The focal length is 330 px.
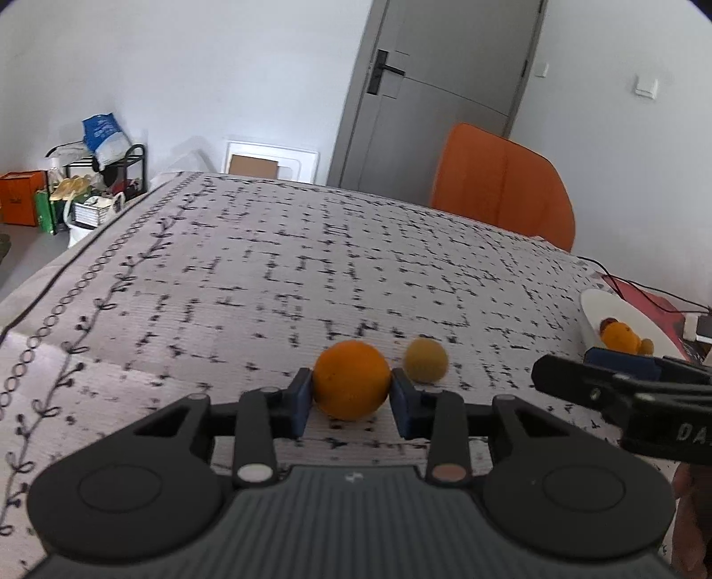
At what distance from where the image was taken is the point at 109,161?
1186mm

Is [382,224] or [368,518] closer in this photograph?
[368,518]

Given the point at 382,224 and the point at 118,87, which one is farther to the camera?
the point at 118,87

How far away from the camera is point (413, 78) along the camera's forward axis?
132.4 centimetres

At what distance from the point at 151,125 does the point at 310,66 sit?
87.0 cm

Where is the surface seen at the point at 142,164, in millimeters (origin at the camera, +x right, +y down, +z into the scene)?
(-1120, -710, 1391)

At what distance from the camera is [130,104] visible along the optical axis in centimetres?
121.3

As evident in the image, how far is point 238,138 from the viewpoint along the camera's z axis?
1433mm

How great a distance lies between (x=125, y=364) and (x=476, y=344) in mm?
234

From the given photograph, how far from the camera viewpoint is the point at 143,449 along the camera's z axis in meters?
0.058

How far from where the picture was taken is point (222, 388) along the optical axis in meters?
0.155

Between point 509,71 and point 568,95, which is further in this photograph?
point 509,71

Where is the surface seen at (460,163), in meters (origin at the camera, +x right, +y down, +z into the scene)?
(0.232, -0.291, 0.651)

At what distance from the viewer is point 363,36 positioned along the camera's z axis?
3.875 feet

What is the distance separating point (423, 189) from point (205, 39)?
1393 millimetres

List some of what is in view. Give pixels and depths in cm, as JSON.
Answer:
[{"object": "white plate", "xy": [622, 311], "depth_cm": 30.6}, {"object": "grey door", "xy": [426, 103], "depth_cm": 140.2}, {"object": "orange chair", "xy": [503, 183], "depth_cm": 75.1}, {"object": "patterned tablecloth", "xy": [248, 285], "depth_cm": 22.6}]

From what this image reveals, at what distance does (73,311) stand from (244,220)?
191mm

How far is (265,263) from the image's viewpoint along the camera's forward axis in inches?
9.95
